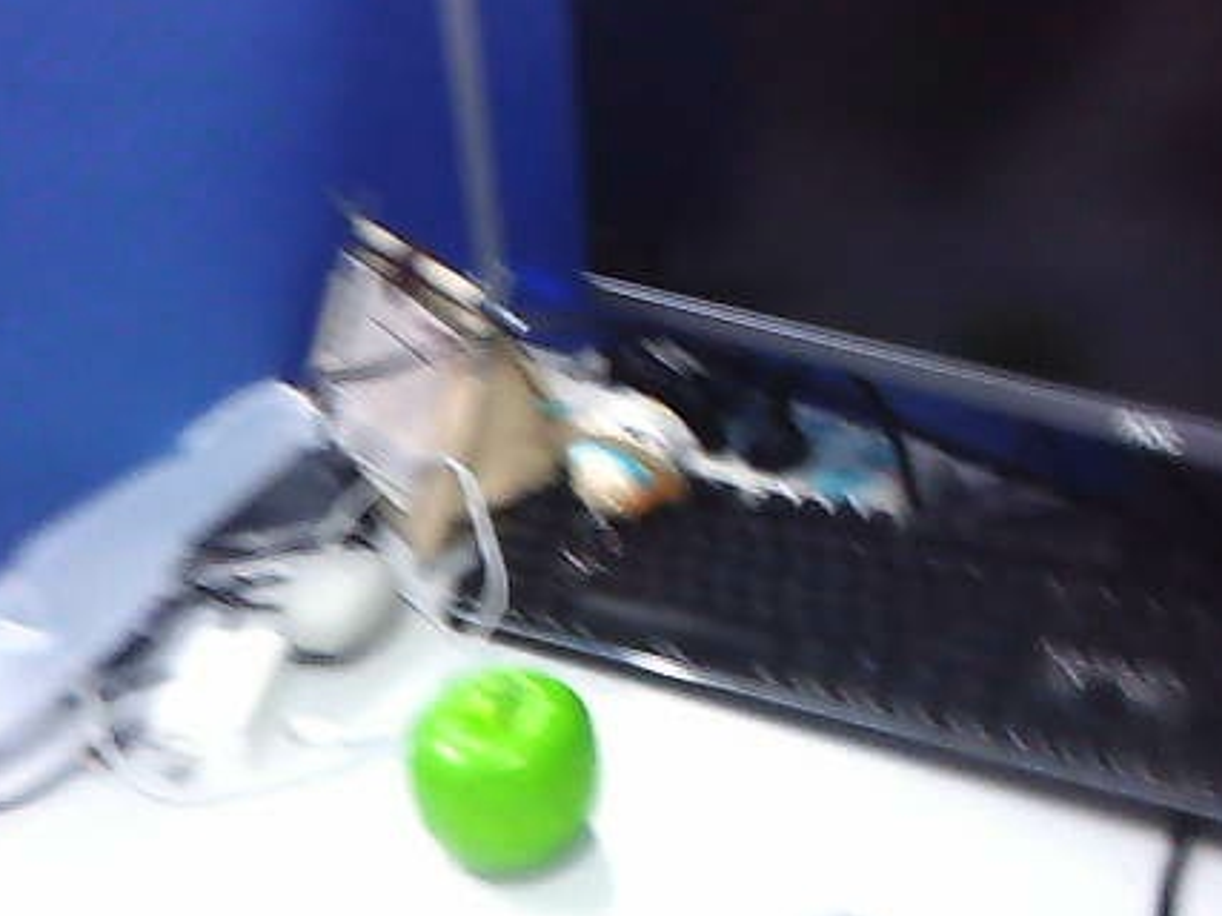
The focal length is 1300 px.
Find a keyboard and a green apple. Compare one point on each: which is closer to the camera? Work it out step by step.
Keyboard: at (1060, 648), depth ≈ 57.1 cm
Green apple: at (505, 754), depth ≈ 50.3 cm
Compare the depths: 50.3 < 57.1
Closer: green apple
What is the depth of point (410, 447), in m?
0.742
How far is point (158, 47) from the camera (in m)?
0.737
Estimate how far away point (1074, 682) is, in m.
0.556
